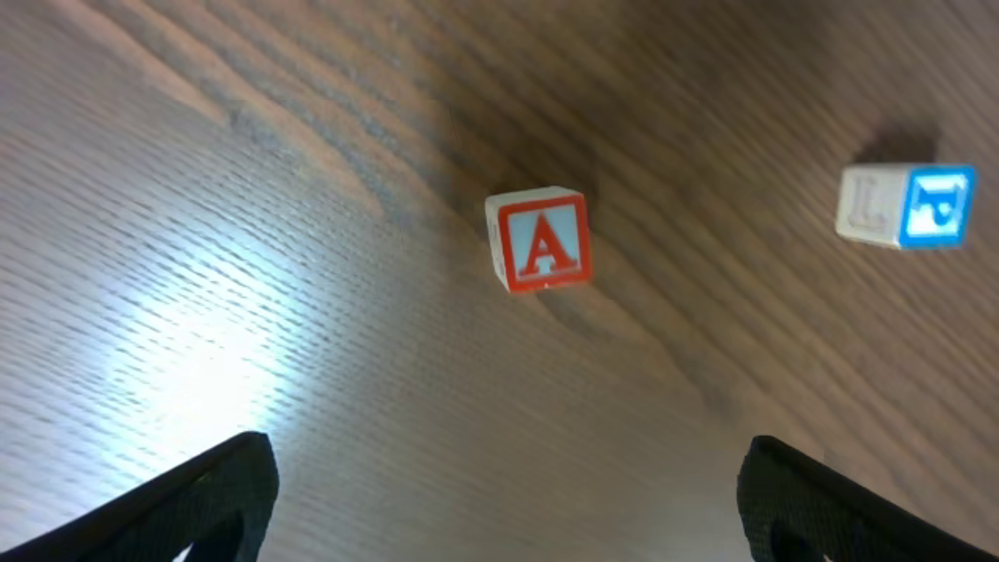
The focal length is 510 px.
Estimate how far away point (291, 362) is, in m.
0.194
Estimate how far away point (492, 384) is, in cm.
21.0
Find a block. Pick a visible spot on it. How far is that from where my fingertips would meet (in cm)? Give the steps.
Where the fingertips would meet: at (498, 461), depth ≈ 9.5 cm
Block: at (903, 200), depth ≈ 18.7 cm
Ahead = object depth − fingertip depth = 18.7 − 9.5 = 9.2 cm
Right of the fingertips ≈ 15.0 cm
Down from the fingertips ≈ -6.4 cm
Total distance = √(ahead² + right² + down²) = √(9.2² + 15.0² + (-6.4)²) = 18.7 cm
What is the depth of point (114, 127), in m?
0.164
